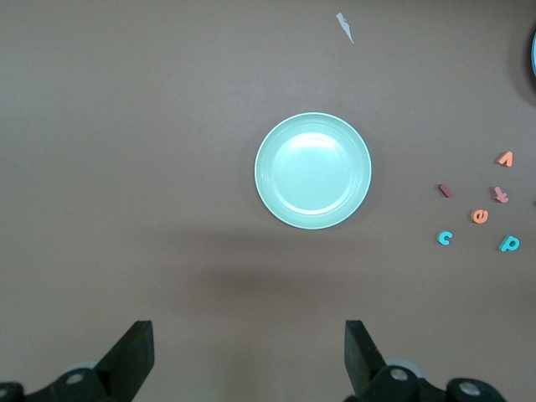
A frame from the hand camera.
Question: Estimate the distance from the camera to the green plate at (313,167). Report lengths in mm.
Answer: 569 mm

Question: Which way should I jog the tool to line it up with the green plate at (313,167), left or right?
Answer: right

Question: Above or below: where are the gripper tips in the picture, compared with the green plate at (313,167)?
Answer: below

